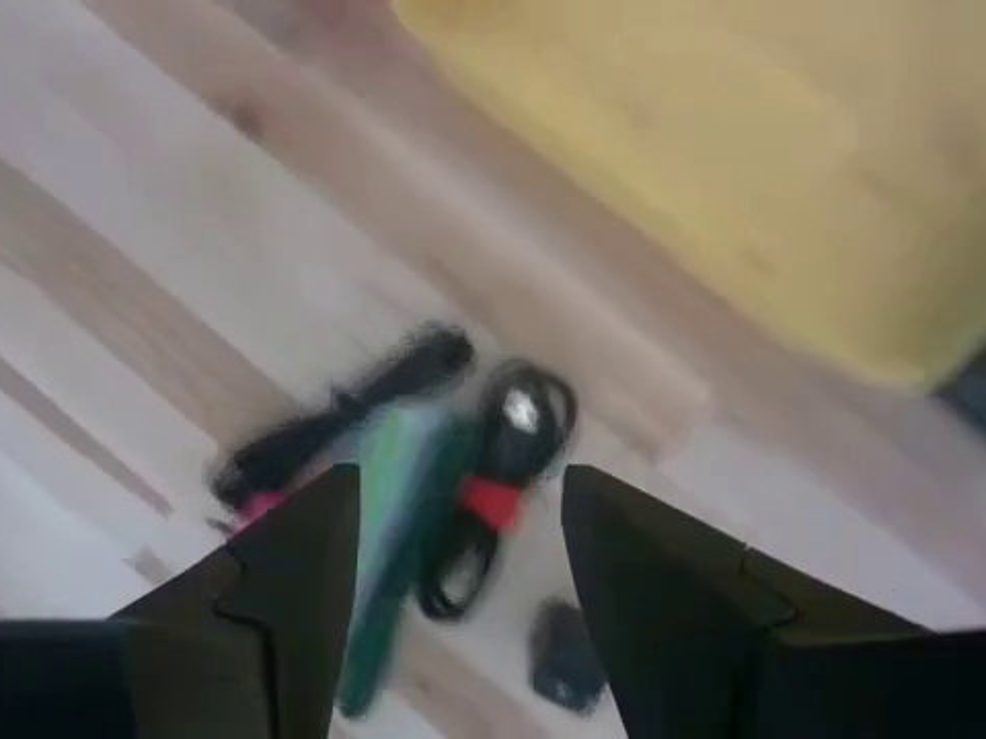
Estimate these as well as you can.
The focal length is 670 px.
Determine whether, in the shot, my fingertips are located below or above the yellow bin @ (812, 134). Below
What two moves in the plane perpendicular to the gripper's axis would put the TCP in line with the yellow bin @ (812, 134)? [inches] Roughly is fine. Right by 7 in; up by 2 in
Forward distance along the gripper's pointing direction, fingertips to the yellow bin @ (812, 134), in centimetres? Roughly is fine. 22 cm
